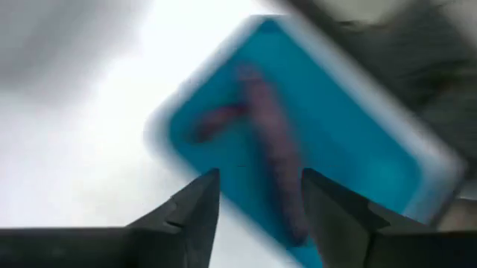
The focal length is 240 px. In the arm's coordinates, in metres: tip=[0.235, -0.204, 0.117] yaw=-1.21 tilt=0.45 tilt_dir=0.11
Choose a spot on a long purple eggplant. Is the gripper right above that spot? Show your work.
Long purple eggplant: pixel (272, 150)
Going straight down, the gripper lands at: (234, 164)
Gap right in the picture ~ 0.034 m
Gap up in the picture ~ 0.014 m
Picture right, in the arm's axes = (cos(yaw), sin(yaw)) = (cos(-1.21), sin(-1.21)) = (0.353, -0.936)
Picture up, in the arm's axes = (-sin(yaw), cos(yaw)) = (0.936, 0.353)
Move = gap right * picture right + gap up * picture up = 0.034 * (0.353, -0.936) + 0.014 * (0.936, 0.353) = (0.025, -0.027) m
Goal = tip + move = (0.235, -0.204) + (0.025, -0.027) = (0.260, -0.231) m
Distance to move = sqrt(0.025**2 + (-0.027)**2) = 0.037 m
Lined up (within 0.02 m)? 0.037 >= 0.02, so no
